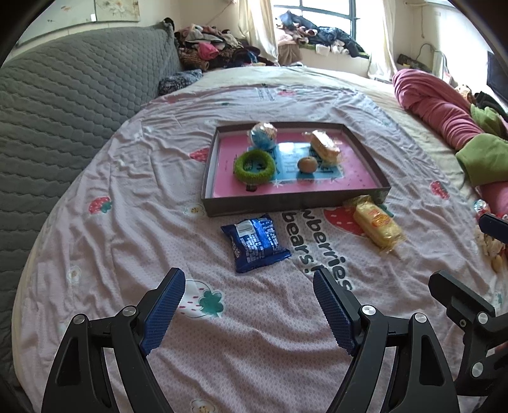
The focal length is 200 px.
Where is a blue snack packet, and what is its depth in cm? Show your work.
Location: (256, 243)
Endpoints: (248, 219), (265, 266)
Apparent size = sqrt((265 - 248)**2 + (266 - 219)**2) = 50 px
True size ~ 6.3 cm
Distance from the camera = focal length * true size / apparent size = 200 * 6.3 / 50 = 25.2 cm
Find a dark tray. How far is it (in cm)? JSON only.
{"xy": [286, 202], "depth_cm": 27.7}
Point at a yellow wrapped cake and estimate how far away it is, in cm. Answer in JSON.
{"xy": [378, 226], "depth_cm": 22.0}
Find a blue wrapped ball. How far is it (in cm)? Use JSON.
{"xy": [263, 136], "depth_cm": 34.3}
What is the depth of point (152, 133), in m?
0.484
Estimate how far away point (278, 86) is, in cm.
68.9
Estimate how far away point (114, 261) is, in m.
0.230
